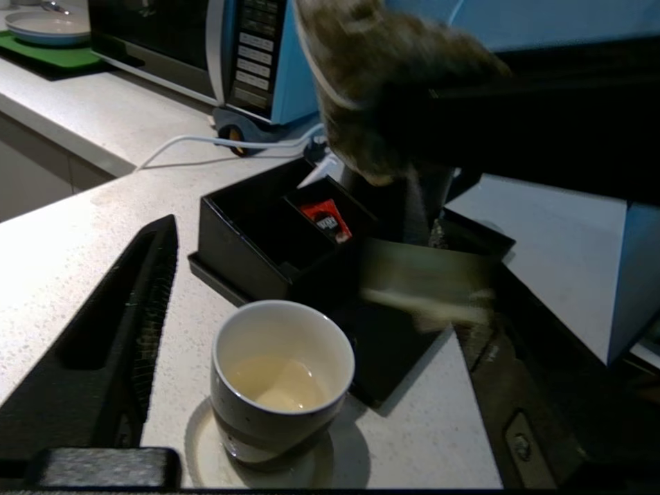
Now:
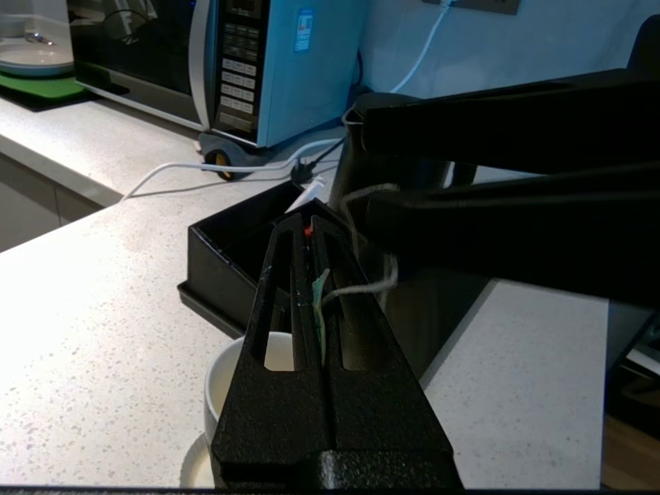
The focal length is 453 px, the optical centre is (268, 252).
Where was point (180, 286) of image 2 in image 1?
[190, 257]
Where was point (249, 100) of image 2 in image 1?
[265, 75]
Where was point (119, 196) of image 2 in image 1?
[132, 168]
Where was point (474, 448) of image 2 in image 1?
[471, 424]
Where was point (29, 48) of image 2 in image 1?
[46, 17]
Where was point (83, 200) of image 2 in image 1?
[96, 170]
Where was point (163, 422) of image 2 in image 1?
[170, 385]
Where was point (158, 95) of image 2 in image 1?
[174, 68]
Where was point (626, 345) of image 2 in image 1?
[631, 338]
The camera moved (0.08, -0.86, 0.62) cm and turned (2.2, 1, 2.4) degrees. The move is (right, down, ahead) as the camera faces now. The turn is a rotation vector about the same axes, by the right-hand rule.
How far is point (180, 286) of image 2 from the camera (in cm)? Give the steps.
In image 1: (190, 257)
Lens distortion: small
With the camera's turn undone = (190, 257) rotated by (-2.2, -1, -2.4) degrees = (182, 278)
Shift in y = 278 - 286 = -8 px, too small to triangulate
Depth by eye: about 46.5 cm
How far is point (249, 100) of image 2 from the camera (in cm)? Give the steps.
In image 1: (265, 75)
Lens distortion: small
With the camera's turn undone = (265, 75) rotated by (-2.2, -1, -2.4) degrees = (250, 95)
Shift in y = 95 - 100 = -5 px, too small to triangulate
Depth by eye: about 72.6 cm
